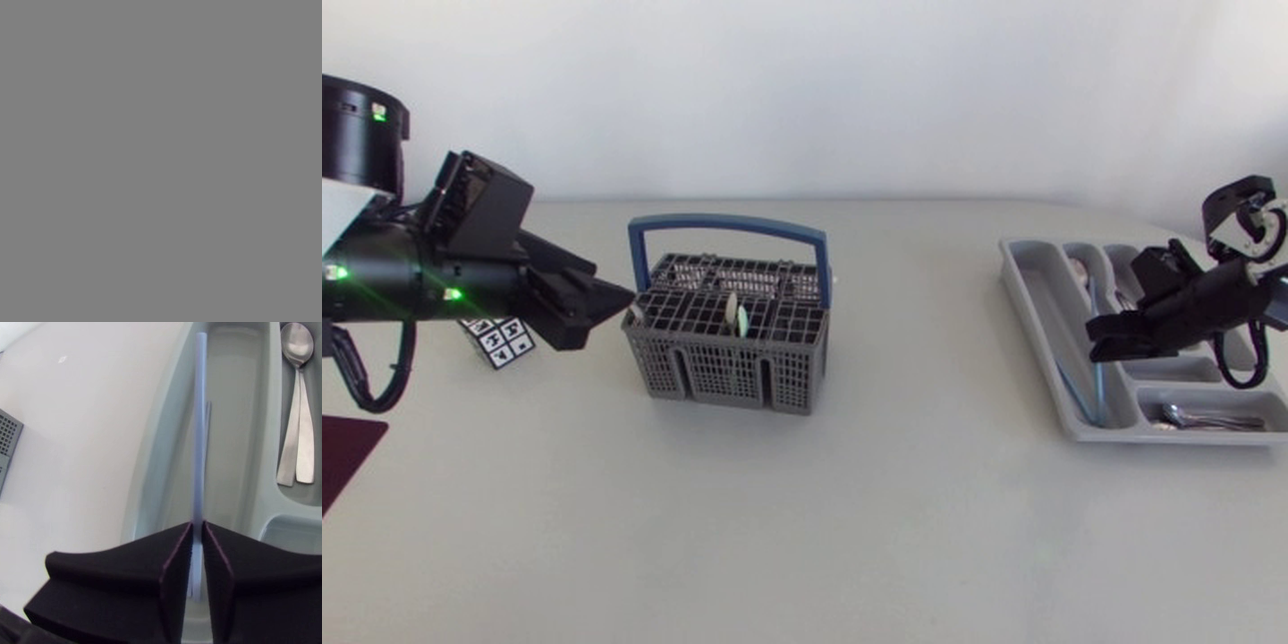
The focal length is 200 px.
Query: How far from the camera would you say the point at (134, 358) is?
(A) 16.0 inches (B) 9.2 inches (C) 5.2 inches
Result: B
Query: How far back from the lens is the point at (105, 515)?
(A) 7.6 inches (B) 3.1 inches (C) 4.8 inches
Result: A
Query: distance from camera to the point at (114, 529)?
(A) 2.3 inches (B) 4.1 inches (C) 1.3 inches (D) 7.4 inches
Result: D
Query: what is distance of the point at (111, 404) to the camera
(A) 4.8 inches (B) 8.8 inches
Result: B
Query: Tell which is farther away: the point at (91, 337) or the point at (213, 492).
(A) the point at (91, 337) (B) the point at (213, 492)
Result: A
